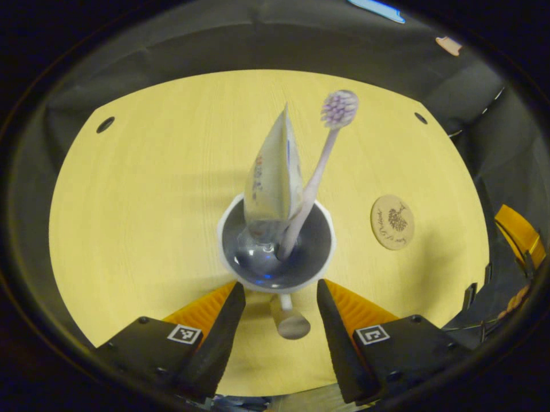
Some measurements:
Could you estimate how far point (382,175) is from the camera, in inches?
10.6

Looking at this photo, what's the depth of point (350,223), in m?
0.235

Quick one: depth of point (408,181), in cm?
27.6

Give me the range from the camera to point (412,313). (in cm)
19.4

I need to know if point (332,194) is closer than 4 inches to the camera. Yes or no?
No

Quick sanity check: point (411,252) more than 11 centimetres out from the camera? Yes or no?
Yes

